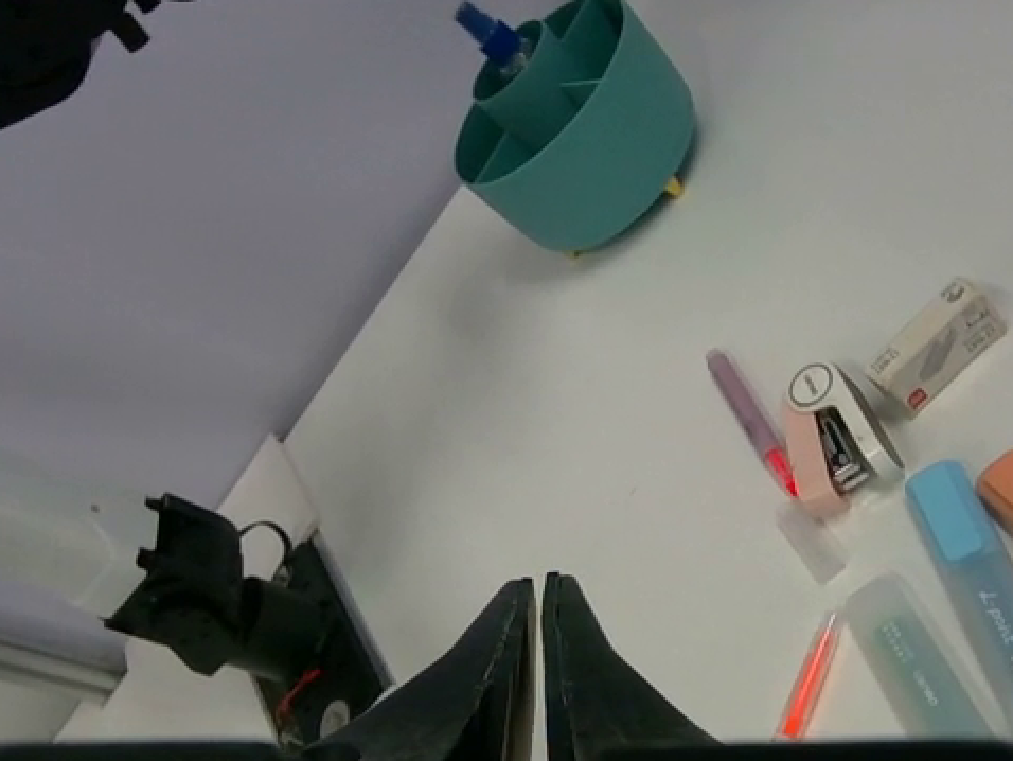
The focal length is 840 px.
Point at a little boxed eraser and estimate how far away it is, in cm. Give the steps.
Position in the image: (958, 325)
Endpoints: (888, 396), (985, 299)
Apparent size = √((985 − 888)² + (396 − 299)²) = 137 px
Real size ≈ 5.3 cm
Distance = focal length × real size / apparent size = 840 × 5.3 / 137 = 32.5 cm
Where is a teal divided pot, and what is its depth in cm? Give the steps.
Position in the image: (573, 145)
Endpoints: (495, 207), (657, 45)
Apparent size = √((657 − 495)² + (207 − 45)²) = 229 px
Real size ≈ 13.4 cm
Distance = focal length × real size / apparent size = 840 × 13.4 / 229 = 49.2 cm
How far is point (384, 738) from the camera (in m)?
0.078
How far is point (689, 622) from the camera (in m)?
0.394
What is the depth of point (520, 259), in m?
0.642
